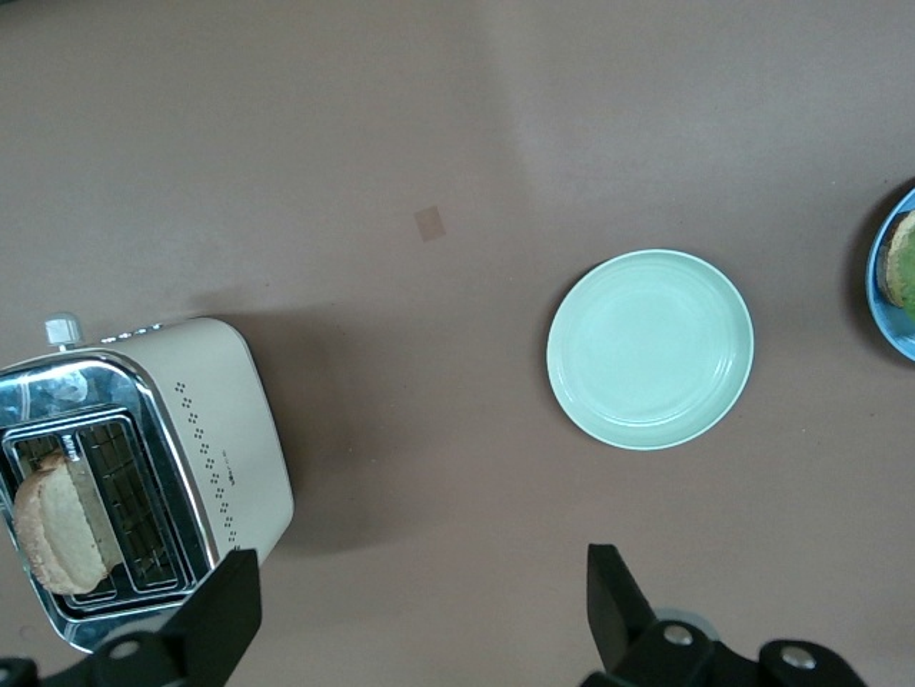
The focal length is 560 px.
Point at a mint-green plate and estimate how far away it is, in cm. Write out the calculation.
Location: (649, 347)
Edges: (548, 349), (752, 349)
Span in the image = 752 - 548 = 204 px
Physical span ≈ 20.0 cm
Distance = focal length · physical span / span in the image = 560 · 20.0 / 204 = 54.9 cm
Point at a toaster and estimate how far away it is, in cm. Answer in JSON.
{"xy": [153, 411], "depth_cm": 40.3}
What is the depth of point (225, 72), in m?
0.523
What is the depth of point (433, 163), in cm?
53.3
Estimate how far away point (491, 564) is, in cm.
61.9
